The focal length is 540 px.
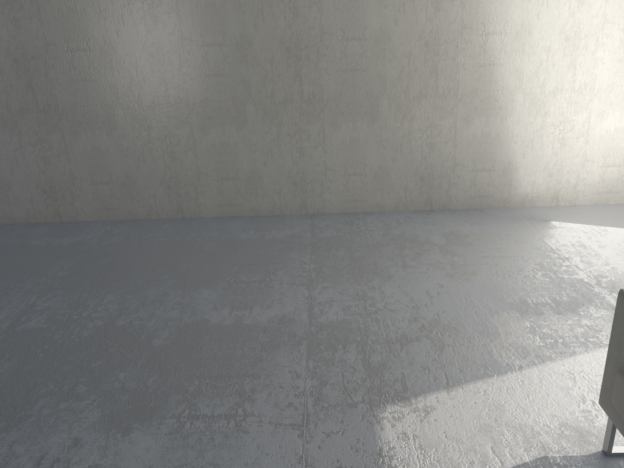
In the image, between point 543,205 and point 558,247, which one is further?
point 543,205

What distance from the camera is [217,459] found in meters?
1.88

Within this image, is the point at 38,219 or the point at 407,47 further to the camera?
the point at 38,219

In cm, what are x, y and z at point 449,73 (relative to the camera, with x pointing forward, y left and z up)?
(396, -101, 118)

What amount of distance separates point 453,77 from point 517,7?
624 mm

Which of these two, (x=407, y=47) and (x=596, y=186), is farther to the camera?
(x=596, y=186)

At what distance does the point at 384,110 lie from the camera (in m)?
4.06

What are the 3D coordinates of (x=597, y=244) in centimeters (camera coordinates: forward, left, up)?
(353, -187, -7)

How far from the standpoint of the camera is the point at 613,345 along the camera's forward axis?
67.9 inches

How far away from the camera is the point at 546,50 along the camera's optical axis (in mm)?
3896

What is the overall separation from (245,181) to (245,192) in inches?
3.8

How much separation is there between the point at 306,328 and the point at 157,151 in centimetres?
221

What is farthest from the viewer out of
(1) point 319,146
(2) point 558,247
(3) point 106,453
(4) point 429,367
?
(1) point 319,146

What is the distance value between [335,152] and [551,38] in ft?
5.71

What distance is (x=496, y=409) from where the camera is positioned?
6.78ft

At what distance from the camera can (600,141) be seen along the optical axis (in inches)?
162

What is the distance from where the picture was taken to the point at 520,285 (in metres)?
3.03

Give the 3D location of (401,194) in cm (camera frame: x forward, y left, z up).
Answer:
(429, -71, 31)

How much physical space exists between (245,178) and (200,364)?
6.88 feet

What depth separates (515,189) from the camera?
426 cm

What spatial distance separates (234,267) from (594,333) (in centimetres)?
203

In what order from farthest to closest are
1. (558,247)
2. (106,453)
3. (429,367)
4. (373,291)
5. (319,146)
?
(319,146) → (558,247) → (373,291) → (429,367) → (106,453)

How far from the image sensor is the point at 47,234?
4.13 metres
